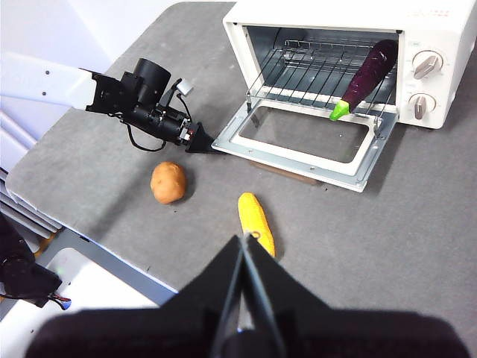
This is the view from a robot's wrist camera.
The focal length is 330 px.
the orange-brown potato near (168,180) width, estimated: 2.5 inches
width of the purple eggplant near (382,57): 1.4 inches
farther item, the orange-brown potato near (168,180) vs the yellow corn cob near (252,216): the orange-brown potato
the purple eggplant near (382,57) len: 5.5 inches
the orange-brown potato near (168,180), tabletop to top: 2.2 inches
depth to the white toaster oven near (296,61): 28.3 inches
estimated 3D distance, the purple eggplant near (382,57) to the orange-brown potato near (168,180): 16.1 inches
